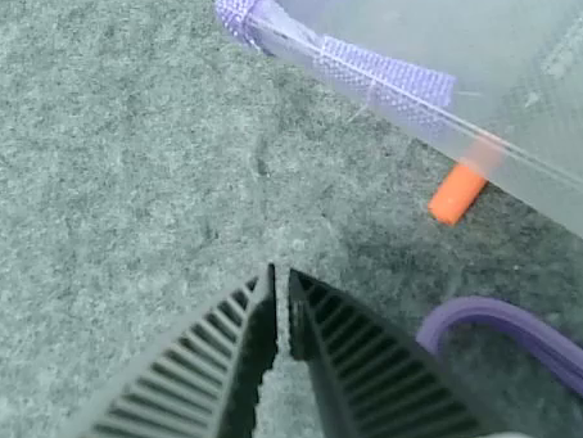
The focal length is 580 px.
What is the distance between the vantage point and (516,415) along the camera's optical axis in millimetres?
148

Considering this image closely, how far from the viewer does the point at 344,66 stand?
0.188 metres

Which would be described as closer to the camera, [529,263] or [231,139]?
[529,263]

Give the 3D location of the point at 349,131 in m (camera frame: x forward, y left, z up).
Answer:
(0.181, -0.018, 0.028)

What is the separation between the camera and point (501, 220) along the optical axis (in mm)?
163

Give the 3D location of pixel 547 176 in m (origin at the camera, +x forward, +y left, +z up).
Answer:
(0.157, -0.071, 0.012)

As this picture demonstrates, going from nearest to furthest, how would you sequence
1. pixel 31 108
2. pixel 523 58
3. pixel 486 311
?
1. pixel 486 311
2. pixel 523 58
3. pixel 31 108

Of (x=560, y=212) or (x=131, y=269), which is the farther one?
(x=131, y=269)

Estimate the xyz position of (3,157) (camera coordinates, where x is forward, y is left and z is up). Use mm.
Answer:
(206, 100, 22)

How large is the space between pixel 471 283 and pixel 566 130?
54 millimetres

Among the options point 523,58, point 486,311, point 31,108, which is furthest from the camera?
point 31,108

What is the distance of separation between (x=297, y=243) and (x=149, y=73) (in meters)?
0.084

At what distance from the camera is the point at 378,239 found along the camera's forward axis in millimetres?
169

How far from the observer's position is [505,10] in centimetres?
18.3

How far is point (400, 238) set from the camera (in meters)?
0.168

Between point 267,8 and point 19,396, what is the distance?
0.479 ft

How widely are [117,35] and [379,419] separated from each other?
0.580 feet

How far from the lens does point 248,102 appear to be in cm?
19.3

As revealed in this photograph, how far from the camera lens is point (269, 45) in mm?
195

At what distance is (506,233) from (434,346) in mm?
39

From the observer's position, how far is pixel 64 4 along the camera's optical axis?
223mm

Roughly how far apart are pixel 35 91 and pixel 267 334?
0.143 metres
